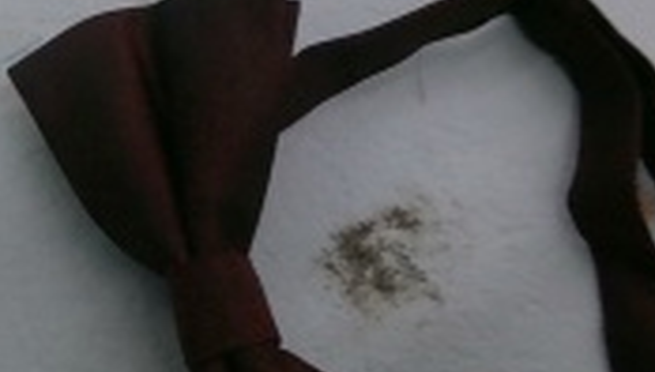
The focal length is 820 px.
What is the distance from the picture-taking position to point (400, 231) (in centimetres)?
16.4

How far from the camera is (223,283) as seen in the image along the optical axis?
4.87 inches

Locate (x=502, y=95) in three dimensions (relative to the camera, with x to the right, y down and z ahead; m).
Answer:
(0.037, -0.020, 0.180)

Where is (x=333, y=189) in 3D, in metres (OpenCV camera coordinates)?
(0.001, 0.000, 0.165)

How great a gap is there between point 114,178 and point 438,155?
0.222 feet

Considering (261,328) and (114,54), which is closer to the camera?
(261,328)

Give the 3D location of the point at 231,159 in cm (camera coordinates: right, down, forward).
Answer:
(-1.6, -0.4, 13.3)

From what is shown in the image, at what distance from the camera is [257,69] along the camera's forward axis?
0.143 m

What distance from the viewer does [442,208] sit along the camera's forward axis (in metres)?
0.168

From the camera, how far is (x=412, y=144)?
0.563 feet

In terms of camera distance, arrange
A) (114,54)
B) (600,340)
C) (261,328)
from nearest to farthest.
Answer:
(261,328) < (114,54) < (600,340)

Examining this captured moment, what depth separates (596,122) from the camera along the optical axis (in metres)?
0.177

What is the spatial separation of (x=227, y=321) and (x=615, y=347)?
0.081 m

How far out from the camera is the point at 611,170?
16.9 centimetres

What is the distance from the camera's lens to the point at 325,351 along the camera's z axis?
0.503 ft

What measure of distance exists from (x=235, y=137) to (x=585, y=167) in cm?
7.7

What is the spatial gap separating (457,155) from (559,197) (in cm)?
2.2

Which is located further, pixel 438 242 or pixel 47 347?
pixel 438 242

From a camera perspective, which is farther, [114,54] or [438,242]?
[438,242]

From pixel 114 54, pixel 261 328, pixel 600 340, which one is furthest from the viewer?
pixel 600 340

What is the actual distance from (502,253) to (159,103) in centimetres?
7.3

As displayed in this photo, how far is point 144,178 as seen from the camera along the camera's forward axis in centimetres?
13.1

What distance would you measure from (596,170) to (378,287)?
5.1cm
